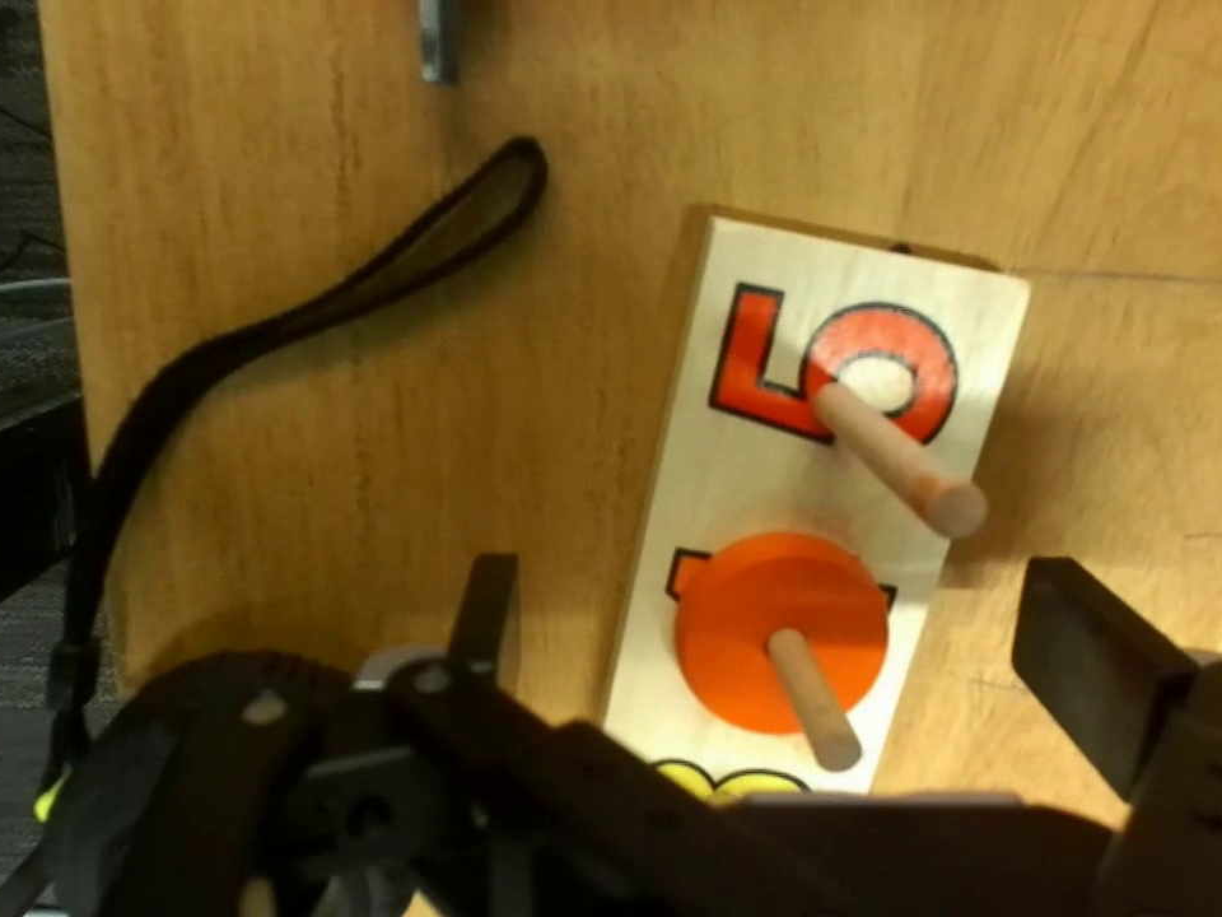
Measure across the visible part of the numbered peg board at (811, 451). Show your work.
Actual size ≈ 10.7 cm
Edge pixels: (737, 778), (860, 240)
Size in pixels = sqrt((860 - 737)^2 + (778 - 240)^2) = 552 px
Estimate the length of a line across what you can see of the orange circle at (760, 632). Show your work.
Actual size ≈ 3.7 cm
Edge pixels: (675, 632), (886, 632)
Size in pixels = 886 - 675 = 211 px
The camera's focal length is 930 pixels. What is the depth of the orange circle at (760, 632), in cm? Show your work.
Distance = focal length * actual size / size in pixels = 930 * 3.7 / 211 = 16.3 cm
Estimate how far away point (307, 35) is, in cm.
15.4
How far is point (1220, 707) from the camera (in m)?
0.11
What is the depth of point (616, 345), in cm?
17.0
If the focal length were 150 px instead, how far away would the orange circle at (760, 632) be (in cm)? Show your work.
Distance = focal length * actual size / size in pixels = 150 * 3.7 / 211 = 2.6 cm
